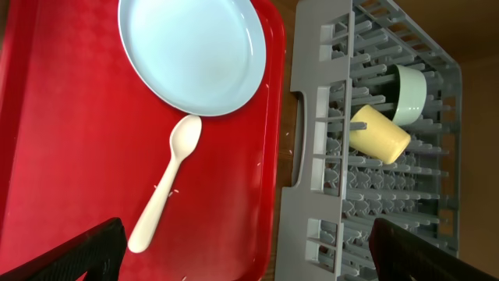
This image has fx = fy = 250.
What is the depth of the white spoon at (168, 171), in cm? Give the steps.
Real span ≈ 15.9 cm
Edges: (131, 251), (194, 115)
Span in the image = √((194 - 131)² + (251 - 115)²) = 150 px
Distance = focal length · real span / span in the image = 250 · 15.9 / 150 = 26.5 cm
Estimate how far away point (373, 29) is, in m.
0.455
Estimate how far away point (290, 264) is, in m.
0.365
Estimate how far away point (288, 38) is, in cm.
40.8
